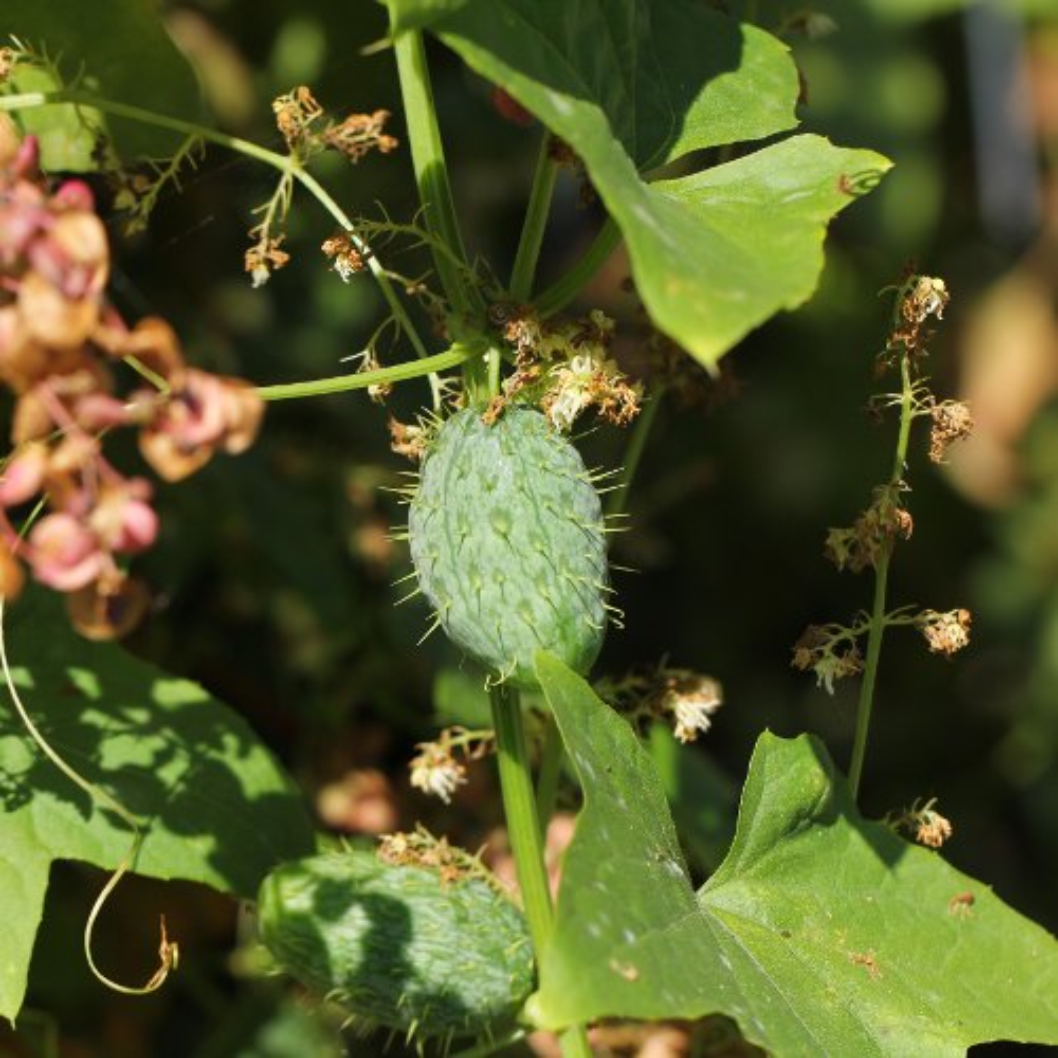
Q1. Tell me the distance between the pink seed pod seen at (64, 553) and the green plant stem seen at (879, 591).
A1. Around 15.7 cm.

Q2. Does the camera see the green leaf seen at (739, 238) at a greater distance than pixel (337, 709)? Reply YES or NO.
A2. NO

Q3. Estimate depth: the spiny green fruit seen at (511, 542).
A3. The spiny green fruit seen at (511, 542) sits about 47.0 cm away.

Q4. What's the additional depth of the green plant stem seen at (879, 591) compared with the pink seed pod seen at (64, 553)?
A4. 9.8 cm.

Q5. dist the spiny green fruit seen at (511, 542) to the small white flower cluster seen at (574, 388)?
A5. About 2.8 cm apart.

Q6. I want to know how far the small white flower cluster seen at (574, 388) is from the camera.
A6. Somewhere near 48.1 cm.

